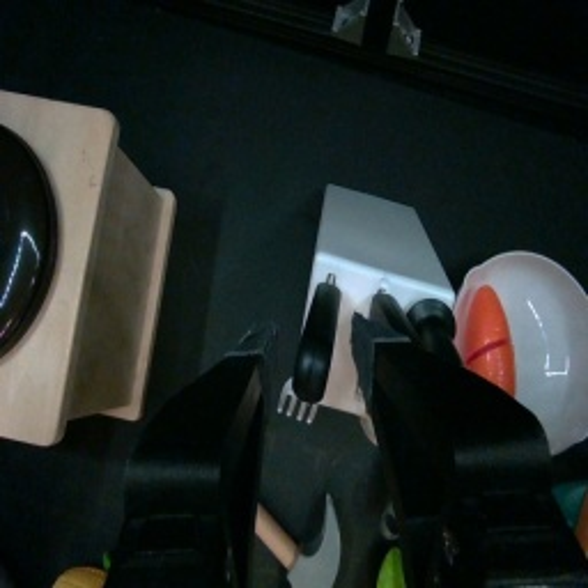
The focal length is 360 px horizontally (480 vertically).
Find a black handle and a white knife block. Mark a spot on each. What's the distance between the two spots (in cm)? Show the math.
Black handle: at (313, 347), depth ≈ 12.2 cm
White knife block: at (368, 288), depth ≈ 17.1 cm
Offset across the image ≈ 3.2 cm
Depth offset = 17.1 - 12.2 = 4.9 cm
Distance = sqrt(offset across the image^2 + depth offset^2) = sqrt(3.2^2 + 4.9^2) = 5.9 cm
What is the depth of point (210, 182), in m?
0.313
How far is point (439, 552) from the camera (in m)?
0.081
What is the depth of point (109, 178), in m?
0.212
